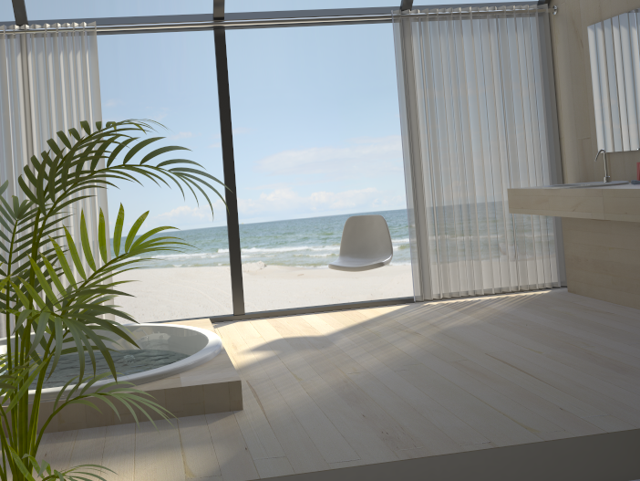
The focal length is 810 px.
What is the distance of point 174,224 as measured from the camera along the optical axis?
51.4ft

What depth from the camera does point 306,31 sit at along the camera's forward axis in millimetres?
15788

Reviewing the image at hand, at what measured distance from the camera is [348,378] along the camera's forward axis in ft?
12.9

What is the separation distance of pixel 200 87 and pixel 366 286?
16.8 ft

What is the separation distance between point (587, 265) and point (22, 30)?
162 inches

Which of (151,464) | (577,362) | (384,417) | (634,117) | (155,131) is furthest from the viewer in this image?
(155,131)

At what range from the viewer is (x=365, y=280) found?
638 inches

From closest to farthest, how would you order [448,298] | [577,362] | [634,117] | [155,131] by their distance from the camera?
[577,362] → [634,117] → [448,298] → [155,131]

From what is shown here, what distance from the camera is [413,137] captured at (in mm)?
5794

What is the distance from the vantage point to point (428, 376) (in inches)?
153

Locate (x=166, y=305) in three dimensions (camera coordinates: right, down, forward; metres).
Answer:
(-2.98, 1.25, 15.73)

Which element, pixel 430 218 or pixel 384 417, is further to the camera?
pixel 430 218

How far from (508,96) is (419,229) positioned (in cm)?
118

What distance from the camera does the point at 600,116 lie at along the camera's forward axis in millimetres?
5512

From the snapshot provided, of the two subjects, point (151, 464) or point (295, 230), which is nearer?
point (151, 464)

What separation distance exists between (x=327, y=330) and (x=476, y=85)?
211 centimetres

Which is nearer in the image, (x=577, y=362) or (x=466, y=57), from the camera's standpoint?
(x=577, y=362)

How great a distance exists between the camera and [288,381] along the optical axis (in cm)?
393

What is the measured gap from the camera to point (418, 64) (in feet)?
18.9

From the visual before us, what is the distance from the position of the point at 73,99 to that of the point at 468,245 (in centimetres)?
294

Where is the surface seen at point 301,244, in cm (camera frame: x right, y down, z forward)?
(-37, 6, 1609)

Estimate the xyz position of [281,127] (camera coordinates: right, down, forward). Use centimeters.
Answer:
(-77, -224, 1589)

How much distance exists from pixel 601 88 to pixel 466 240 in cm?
139
